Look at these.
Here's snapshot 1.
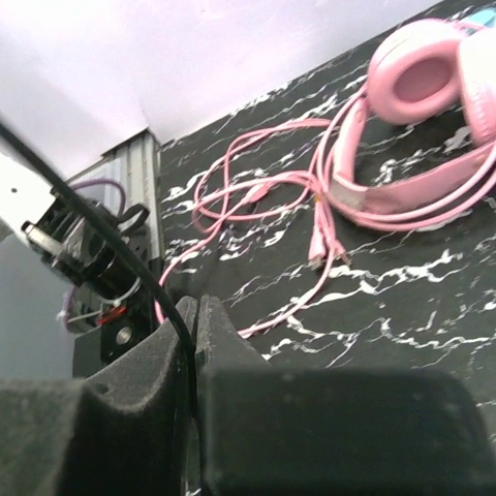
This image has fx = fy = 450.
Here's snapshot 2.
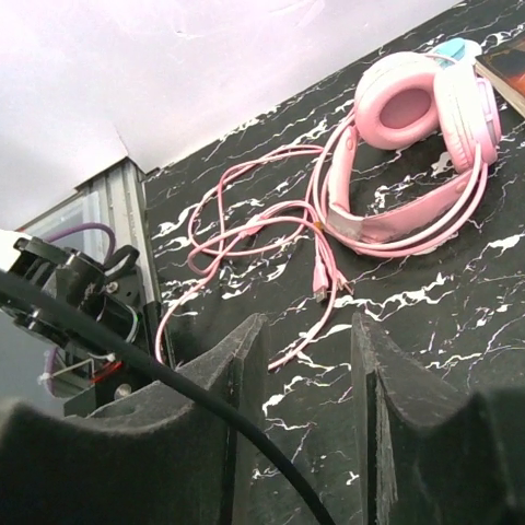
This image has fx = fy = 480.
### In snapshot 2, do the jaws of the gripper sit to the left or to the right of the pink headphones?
left

